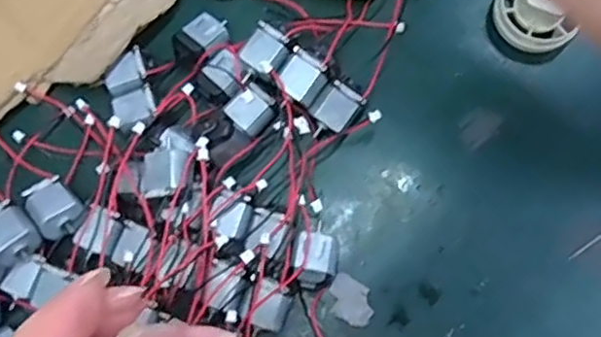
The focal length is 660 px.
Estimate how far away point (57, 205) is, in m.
0.273
